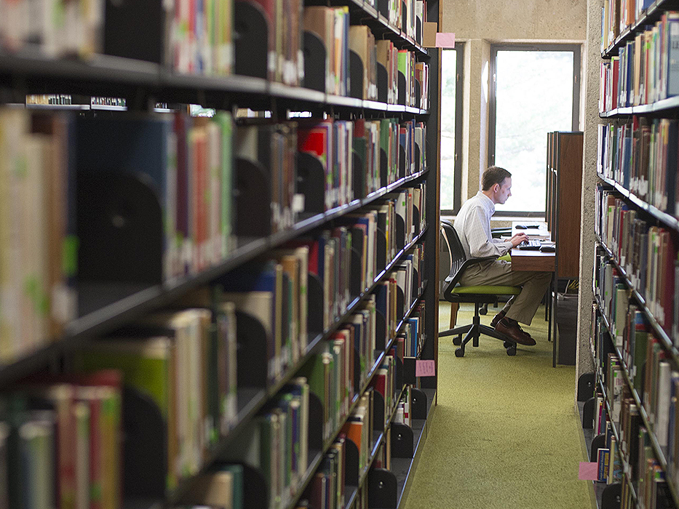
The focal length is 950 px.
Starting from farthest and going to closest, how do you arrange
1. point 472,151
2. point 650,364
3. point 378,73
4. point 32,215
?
point 472,151
point 378,73
point 650,364
point 32,215

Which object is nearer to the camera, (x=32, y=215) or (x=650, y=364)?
(x=32, y=215)

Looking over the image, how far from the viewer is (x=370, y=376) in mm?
3462

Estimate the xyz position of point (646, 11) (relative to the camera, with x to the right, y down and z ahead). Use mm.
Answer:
(1005, -795, 3144)

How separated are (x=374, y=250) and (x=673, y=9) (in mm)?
1255

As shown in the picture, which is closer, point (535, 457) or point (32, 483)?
point (32, 483)

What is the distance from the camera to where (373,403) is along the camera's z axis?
367cm

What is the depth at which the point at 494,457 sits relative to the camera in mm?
4627

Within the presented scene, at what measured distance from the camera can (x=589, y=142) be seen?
512 centimetres

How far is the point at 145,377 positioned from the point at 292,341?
86cm

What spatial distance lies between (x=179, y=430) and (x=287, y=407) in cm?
75

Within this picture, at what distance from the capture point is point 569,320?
6174mm

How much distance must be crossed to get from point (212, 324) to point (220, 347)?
6 cm

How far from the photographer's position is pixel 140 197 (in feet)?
4.48

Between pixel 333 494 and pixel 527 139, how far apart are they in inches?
243

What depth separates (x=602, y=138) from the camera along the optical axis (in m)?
4.67

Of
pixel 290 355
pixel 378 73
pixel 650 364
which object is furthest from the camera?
pixel 378 73

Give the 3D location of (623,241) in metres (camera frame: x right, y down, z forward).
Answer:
(1.07, -0.05, 3.63)

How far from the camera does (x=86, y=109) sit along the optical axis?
3.19m

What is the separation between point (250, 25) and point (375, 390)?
6.57 ft

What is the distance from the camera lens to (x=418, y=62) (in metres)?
4.91

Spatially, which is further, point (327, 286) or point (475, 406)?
point (475, 406)

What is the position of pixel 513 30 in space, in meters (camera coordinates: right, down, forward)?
(1.43, -1.85, 7.90)
